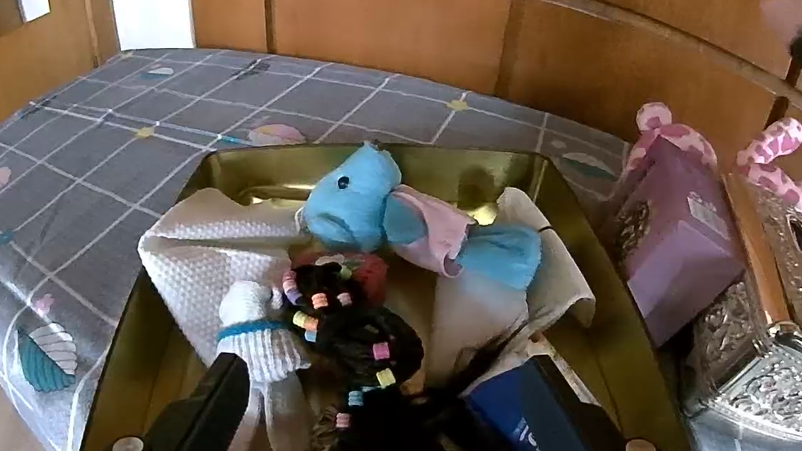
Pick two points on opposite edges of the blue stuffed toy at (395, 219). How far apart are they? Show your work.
Actual size ~ 14.5 cm
Endpoints: (320, 180), (524, 288)
Size in the image = sqrt((524 - 320)**2 + (288 - 180)**2) = 231 px
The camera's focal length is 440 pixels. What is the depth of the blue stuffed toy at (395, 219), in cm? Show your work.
Depth = focal length * actual size / size in the image = 440 * 14.5 / 231 = 27.6 cm
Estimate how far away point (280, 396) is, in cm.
19.9
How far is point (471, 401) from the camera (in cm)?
18.6
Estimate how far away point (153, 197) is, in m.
0.359
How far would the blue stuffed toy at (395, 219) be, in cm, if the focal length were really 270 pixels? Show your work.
Depth = focal length * actual size / size in the image = 270 * 14.5 / 231 = 16.9 cm
